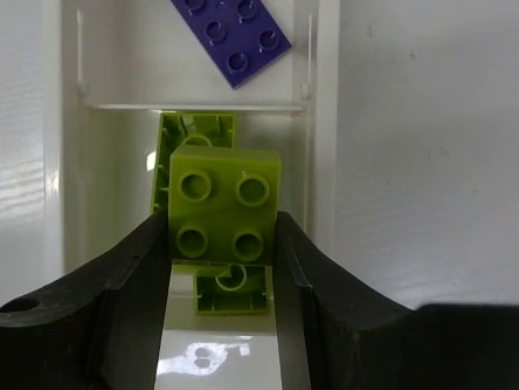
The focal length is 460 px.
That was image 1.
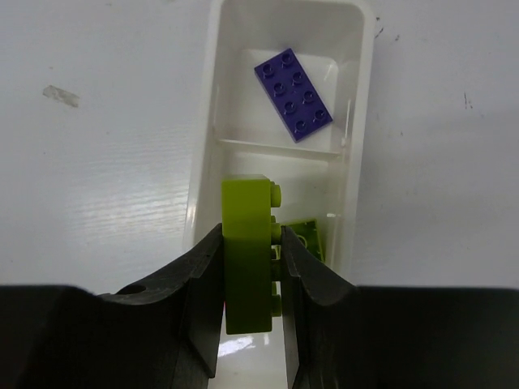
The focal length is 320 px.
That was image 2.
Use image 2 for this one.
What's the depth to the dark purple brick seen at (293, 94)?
roughly 0.236 m

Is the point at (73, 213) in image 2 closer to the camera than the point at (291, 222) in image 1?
no

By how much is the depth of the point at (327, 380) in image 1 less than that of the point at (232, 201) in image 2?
0.065 m

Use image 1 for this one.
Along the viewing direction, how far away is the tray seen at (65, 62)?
roughly 0.152 m

